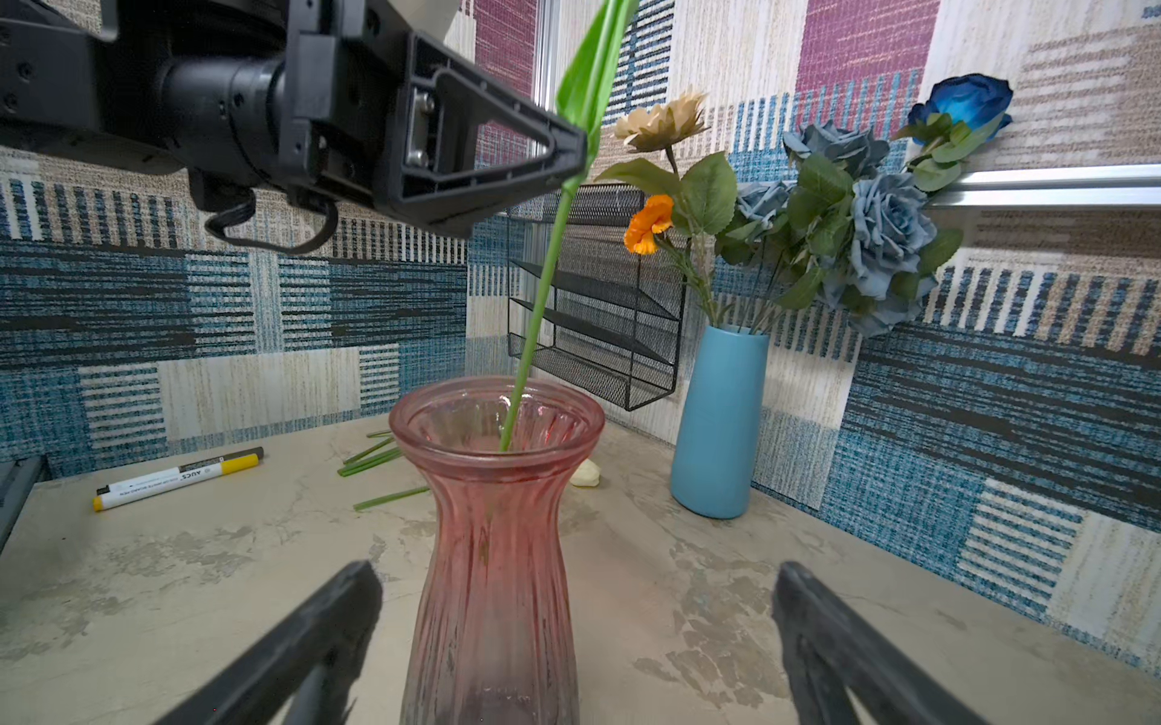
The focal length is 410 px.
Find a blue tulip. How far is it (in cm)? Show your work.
Pixel: (973, 99)
Endpoints: (959, 121), (961, 76)
Apparent size = sqrt((961 - 959)^2 + (121 - 76)^2) = 45 px
Actual size: about 4.0 cm
Distance = focal length * actual size / apparent size = 410 * 4.0 / 45 = 36.4 cm
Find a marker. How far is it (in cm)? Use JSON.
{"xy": [151, 484], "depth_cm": 45.3}
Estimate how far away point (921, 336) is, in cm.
47.3
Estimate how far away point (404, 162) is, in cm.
16.5
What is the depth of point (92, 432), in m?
0.534
